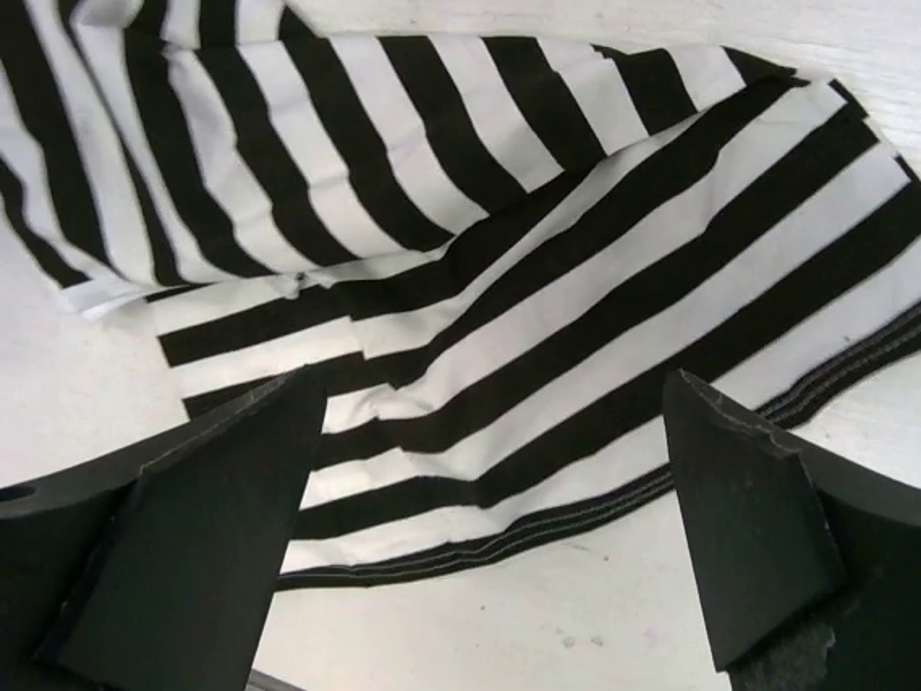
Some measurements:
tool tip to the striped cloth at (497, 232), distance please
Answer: Something like 14.7 cm.
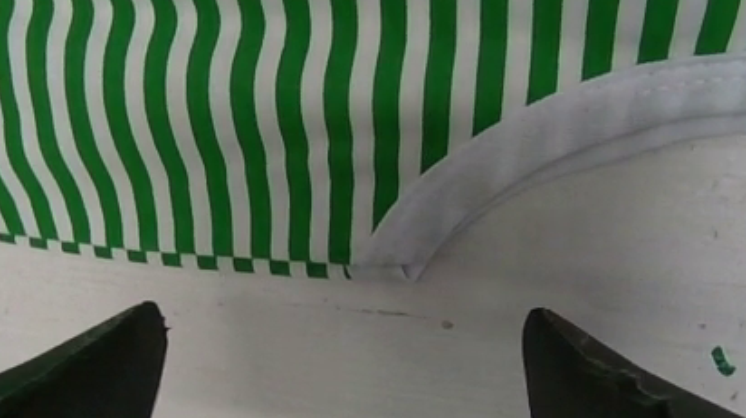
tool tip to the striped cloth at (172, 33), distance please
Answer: Something like 7.3 cm.
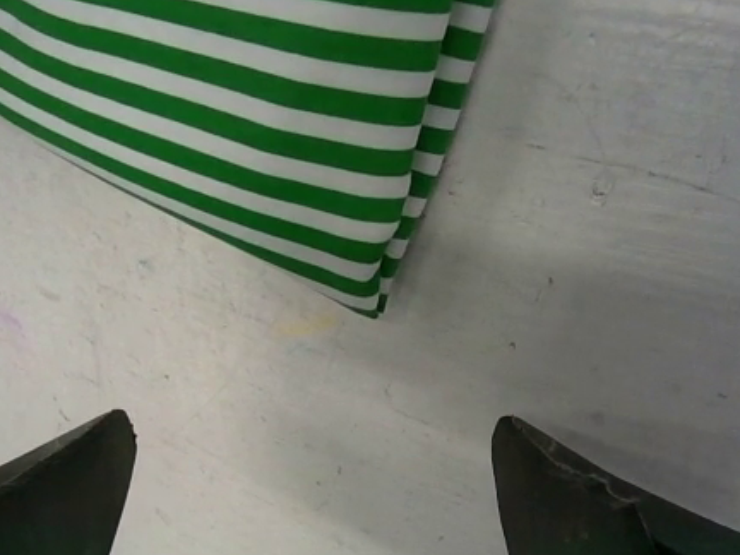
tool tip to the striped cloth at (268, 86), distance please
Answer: Something like 7.4 cm.
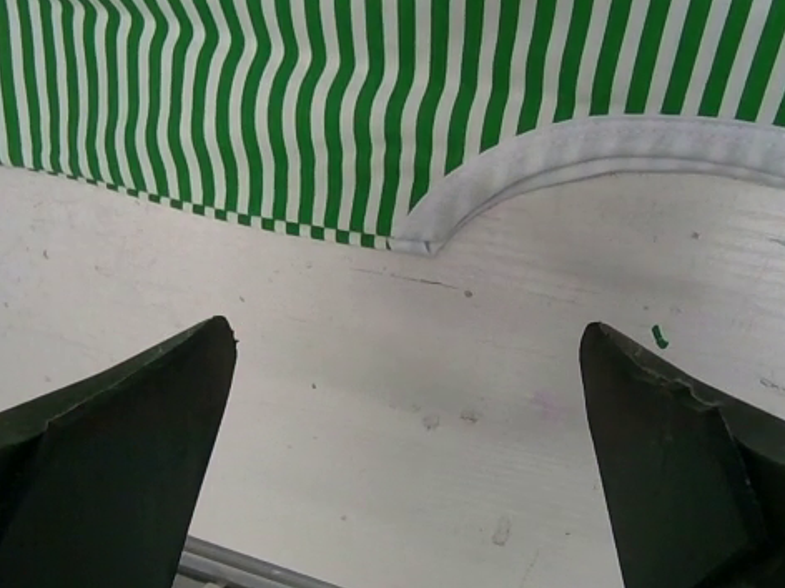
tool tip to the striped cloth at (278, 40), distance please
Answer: Something like 11.3 cm.
